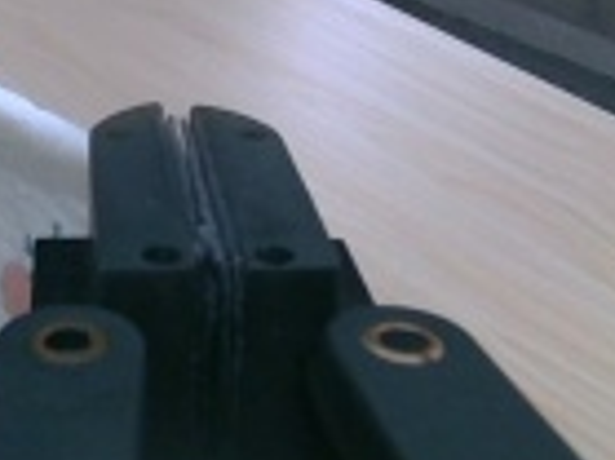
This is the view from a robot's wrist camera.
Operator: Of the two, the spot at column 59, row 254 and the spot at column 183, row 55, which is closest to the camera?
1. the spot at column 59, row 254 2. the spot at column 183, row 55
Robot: 1.
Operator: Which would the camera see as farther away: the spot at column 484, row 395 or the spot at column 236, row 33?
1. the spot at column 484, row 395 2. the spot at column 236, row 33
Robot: 2.
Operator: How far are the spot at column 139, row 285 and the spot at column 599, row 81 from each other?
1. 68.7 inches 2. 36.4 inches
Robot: 1.
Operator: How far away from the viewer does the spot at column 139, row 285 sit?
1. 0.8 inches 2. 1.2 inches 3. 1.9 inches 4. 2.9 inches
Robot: 4.
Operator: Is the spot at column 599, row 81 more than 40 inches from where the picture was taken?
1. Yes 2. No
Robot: 1.
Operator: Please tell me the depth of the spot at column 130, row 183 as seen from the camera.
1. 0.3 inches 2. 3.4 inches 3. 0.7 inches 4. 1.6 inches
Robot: 2.
